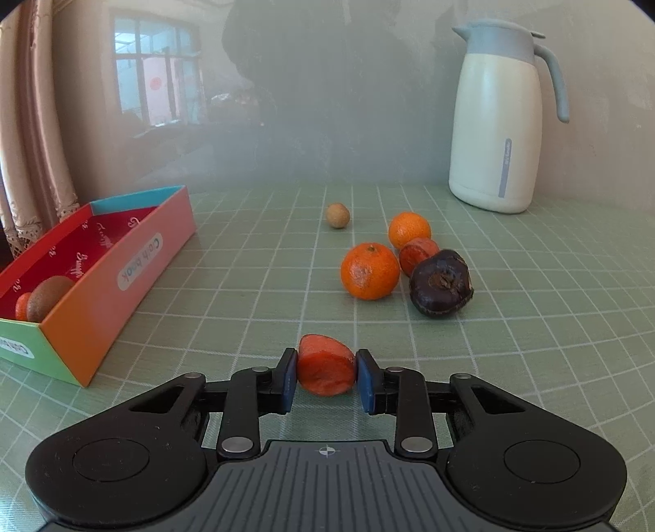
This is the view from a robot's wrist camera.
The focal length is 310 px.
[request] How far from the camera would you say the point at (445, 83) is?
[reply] Around 369 millimeters.
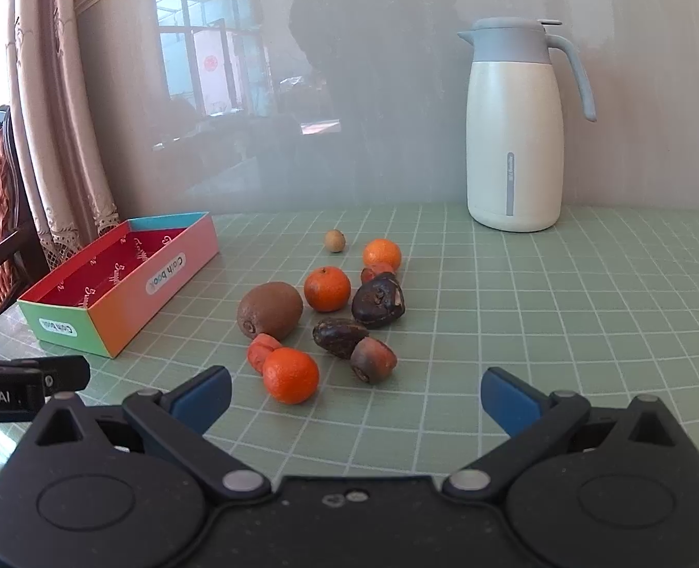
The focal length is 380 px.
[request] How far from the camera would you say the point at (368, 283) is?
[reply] Around 331 millimeters.
